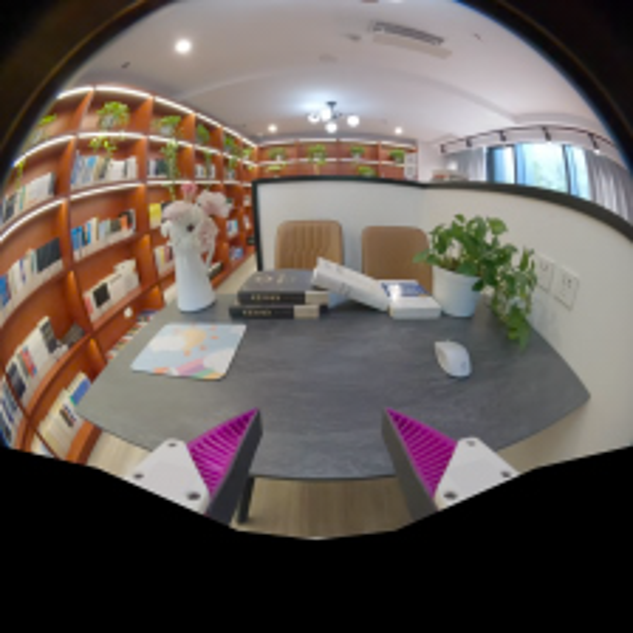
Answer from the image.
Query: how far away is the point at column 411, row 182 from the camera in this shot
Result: 1365 millimetres
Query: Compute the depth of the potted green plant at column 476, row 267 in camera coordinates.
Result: 500 millimetres
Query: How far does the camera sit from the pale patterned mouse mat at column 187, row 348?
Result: 508 millimetres
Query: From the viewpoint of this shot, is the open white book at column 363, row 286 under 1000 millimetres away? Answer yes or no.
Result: yes
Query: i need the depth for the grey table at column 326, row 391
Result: 402 millimetres
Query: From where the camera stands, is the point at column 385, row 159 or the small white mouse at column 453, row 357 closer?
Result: the small white mouse at column 453, row 357
